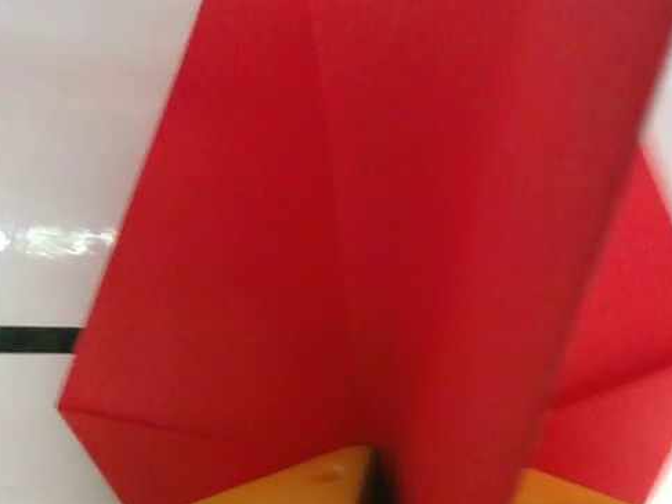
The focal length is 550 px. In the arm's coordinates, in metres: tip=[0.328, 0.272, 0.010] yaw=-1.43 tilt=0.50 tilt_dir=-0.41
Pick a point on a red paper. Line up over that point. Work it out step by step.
Red paper: pixel (403, 251)
Spot straight below the gripper: (400, 472)
Error right in the picture: about -0.002 m
Error up in the picture: about 0.038 m
Picture right, in the arm's axes = (cos(yaw), sin(yaw)) = (cos(-1.43), sin(-1.43)) = (0.140, -0.990)
Picture up, in the arm's axes = (-sin(yaw), cos(yaw)) = (0.990, 0.140)
Move = error right * picture right + error up * picture up = -0.002 * (0.140, -0.990) + 0.038 * (0.990, 0.140) = (0.037, 0.007) m
New position = tip + move = (0.328, 0.272) + (0.037, 0.007) = (0.365, 0.279) m
Distance to move = sqrt(0.037^2 + 0.007^2) = 0.038 m
Lined up already (within 0.02 m)? 0.038 >= 0.02, so no
